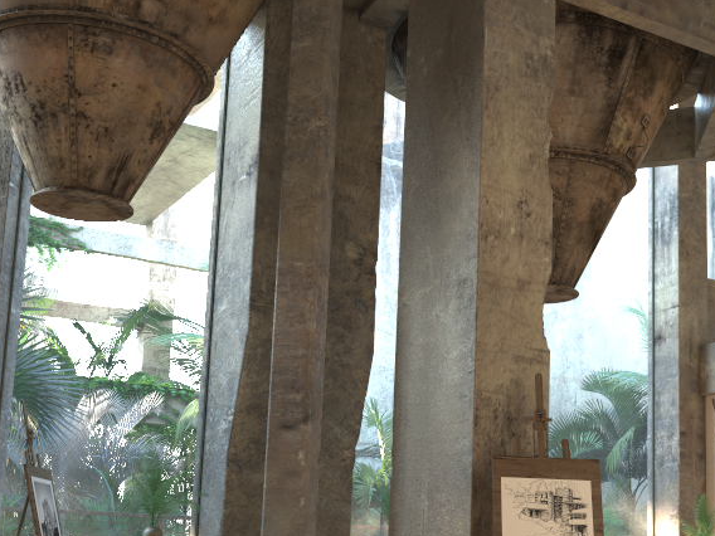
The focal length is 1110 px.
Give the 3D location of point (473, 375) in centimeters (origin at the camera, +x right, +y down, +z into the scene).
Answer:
(77, 71, 728)

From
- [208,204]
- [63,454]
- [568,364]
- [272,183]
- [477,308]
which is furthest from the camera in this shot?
[568,364]

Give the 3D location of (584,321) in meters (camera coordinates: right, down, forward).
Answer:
(11.96, 2.81, 57.61)

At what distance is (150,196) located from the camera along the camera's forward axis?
5288 centimetres

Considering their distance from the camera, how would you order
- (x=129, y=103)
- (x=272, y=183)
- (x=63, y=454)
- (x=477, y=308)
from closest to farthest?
(x=477, y=308)
(x=129, y=103)
(x=272, y=183)
(x=63, y=454)

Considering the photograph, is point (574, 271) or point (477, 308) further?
point (574, 271)

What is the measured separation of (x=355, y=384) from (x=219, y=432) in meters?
1.40

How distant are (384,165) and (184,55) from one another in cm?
4175

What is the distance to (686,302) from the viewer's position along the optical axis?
15459mm

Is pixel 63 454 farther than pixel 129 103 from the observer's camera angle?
Yes

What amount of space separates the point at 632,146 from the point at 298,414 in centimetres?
502

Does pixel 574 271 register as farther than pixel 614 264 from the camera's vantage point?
No

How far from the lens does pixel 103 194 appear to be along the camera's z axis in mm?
9105

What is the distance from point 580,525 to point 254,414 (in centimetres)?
448

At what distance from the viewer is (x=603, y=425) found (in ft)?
182

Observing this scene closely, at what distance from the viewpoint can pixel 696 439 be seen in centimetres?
1503

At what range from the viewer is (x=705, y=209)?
52.5ft

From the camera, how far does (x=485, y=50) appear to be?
7869 mm

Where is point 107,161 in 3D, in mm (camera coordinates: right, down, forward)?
(-1987, -833, 9124)

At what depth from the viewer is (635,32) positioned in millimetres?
10824

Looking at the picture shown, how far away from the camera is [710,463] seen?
1495cm

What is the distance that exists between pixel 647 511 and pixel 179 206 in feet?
85.4

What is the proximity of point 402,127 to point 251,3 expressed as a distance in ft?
139
